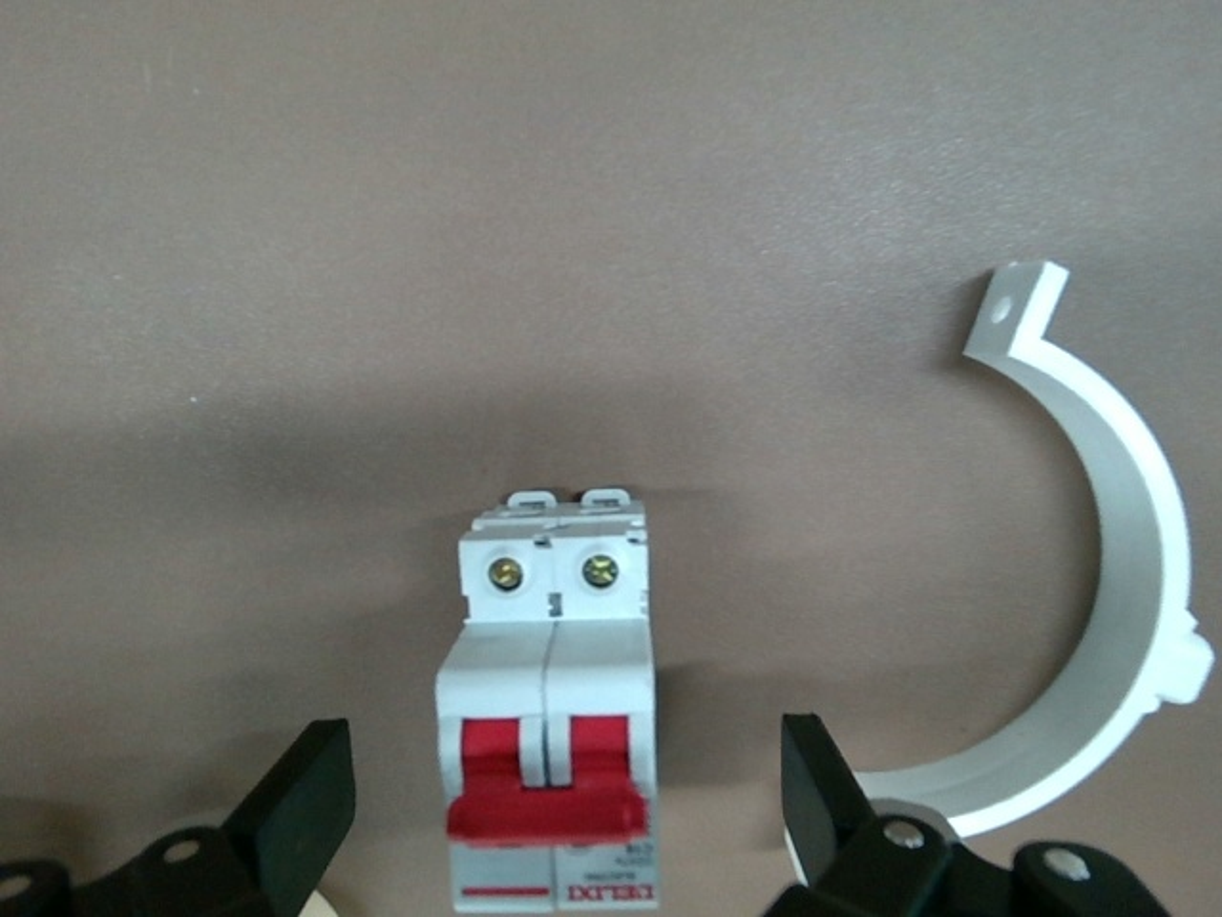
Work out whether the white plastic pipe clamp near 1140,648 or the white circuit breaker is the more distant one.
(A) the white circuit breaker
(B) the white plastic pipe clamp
B
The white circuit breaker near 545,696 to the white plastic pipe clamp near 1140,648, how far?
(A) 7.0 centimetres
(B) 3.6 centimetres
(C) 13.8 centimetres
C
